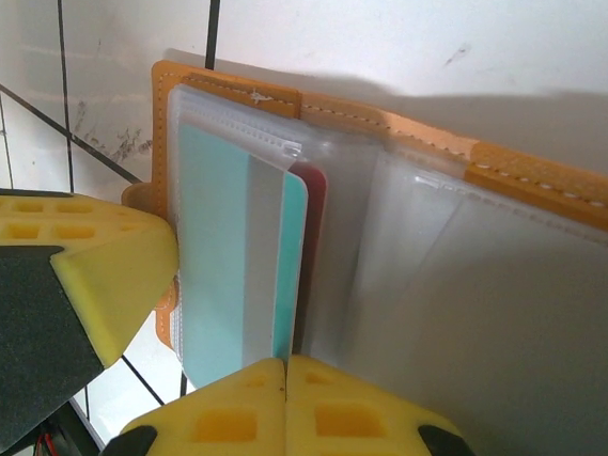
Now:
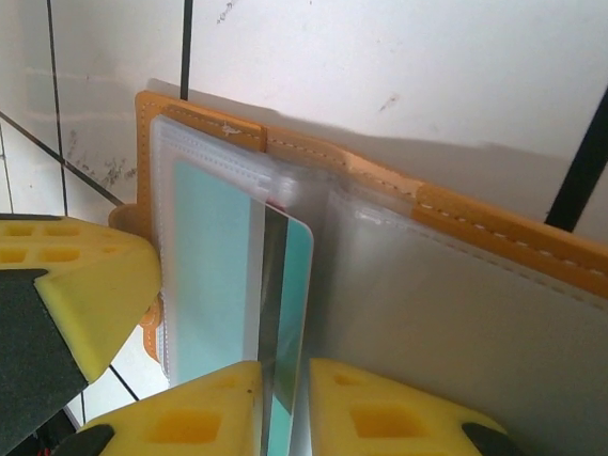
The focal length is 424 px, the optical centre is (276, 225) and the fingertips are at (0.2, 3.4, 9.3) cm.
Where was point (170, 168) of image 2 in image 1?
[189, 140]
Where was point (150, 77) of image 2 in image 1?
[168, 47]
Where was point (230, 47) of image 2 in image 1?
[266, 2]
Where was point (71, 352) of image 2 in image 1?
[87, 335]
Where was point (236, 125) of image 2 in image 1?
[267, 92]
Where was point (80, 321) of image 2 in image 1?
[97, 303]
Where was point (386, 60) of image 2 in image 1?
[457, 6]
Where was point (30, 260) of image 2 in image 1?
[44, 236]
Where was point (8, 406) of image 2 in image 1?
[20, 390]
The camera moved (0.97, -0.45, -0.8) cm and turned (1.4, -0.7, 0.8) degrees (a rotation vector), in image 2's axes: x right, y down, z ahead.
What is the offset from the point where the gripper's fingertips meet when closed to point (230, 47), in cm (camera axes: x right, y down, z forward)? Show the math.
Match in image 1: (266, 2)
Lens distortion: small
With the camera's turn undone = (266, 2) rotated by (-1.4, 0.7, -0.8) degrees = (268, 15)
Parallax in x = 268 − 230 = 38 px
Pixels from centre = 268 − 276 = -8 px
Depth = (focal length × move right − pixels from centre × move ahead) / parallax = (424 × 0.97 − (-8) × (-0.8)) / 38 = (411.28 − 6.4) / 38 = 404.88 / 38 = 10.7 cm
Right of the camera = (x − centre x) × depth / focal length = (230 − 276) × 10.7 / 424 = -1.2 cm
Down from the camera = (y − centre y) × depth / focal length = (47 − 225) × 10.7 / 424 = -4.5 cm
From the fingertips = (right, down, depth) − fingertips = (-1.2, -4.5, 10.7) − (0.2, 3.4, 9.3) = (-1.4, -7.9, 1.4) cm
Between the fingers? no
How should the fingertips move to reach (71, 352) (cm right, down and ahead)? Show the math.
Match in image 1: (87, 335)
Lens distortion: small
With the camera's turn undone = (87, 335) rotated by (-1.4, 0.7, -0.8) degrees = (94, 348)
Parallax in x = 94 − 71 = 23 px
Pixels from centre = 94 − 276 = -182 px
Depth = (focal length × move right − pixels from centre × move ahead) / parallax = (424 × 0.97 − (-182) × (-0.8)) / 23 = (411.28 − 145.6) / 23 = 265.68 / 23 = 11.6 cm
Right of the camera = (x − centre x) × depth / focal length = (71 − 276) × 11.6 / 424 = -5.6 cm
Down from the camera = (y − centre y) × depth / focal length = (352 − 225) × 11.6 / 424 = 3.5 cm
From the fingertips = (right, down, depth) − fingertips = (-5.6, 3.5, 11.6) − (0.2, 3.4, 9.3) = (-5.8, 0.1, 2.3) cm
Between the fingers? no
